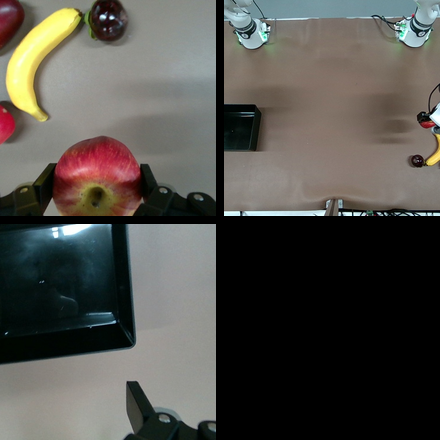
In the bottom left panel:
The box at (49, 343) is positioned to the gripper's left.
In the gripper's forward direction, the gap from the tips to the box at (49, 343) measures 29.7 cm.
